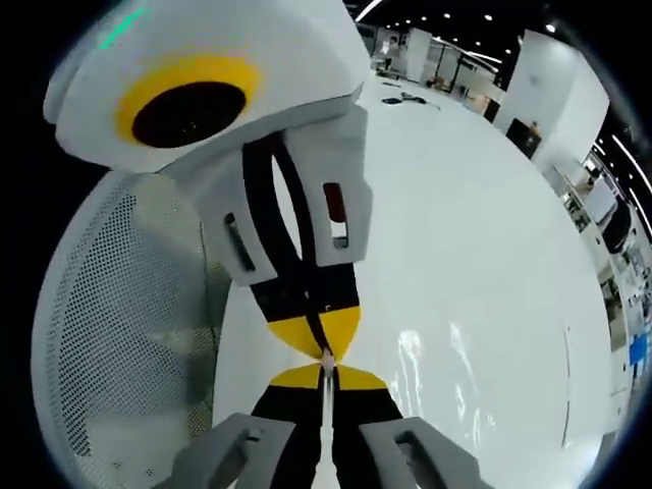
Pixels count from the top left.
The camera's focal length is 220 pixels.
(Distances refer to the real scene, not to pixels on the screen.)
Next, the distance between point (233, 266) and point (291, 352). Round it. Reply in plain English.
~13 cm
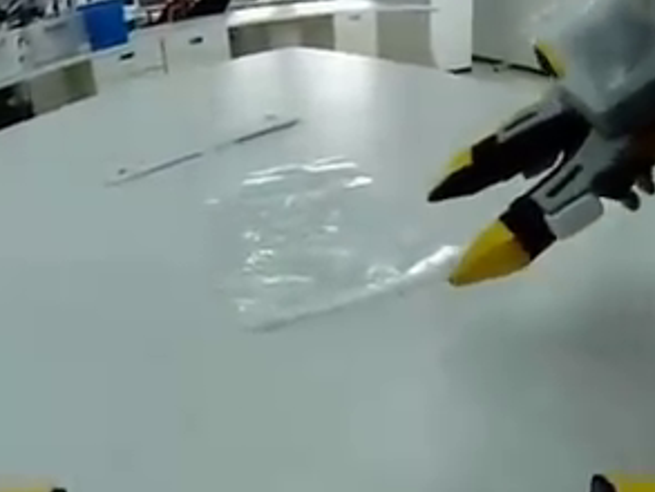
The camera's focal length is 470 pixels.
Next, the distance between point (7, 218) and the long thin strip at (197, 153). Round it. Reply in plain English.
~25 cm
